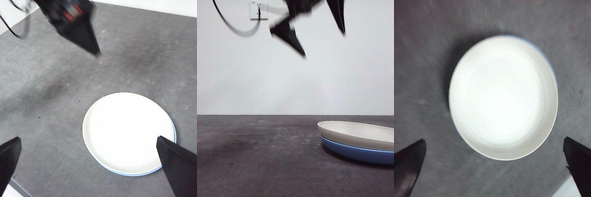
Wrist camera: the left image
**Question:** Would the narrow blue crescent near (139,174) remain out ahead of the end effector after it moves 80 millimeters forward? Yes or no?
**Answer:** Yes

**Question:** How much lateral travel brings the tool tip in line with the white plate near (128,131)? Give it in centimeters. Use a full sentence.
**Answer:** Seen from the wrist camera, the white plate near (128,131) is offset from the fingertips by 9.6 centimeters right.

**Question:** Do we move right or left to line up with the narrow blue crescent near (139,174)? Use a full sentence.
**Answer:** Aligning the TCP with the narrow blue crescent near (139,174) requires a shift to the right.

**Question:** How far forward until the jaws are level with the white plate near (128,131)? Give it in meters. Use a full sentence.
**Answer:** Projected onto the approach axis, the distance from the fingertips to the white plate near (128,131) comes to 0.282 meters.

